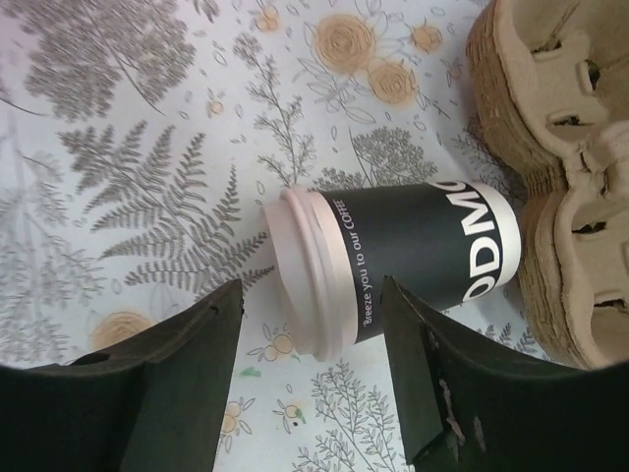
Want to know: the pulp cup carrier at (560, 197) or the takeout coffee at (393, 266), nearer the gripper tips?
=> The takeout coffee.
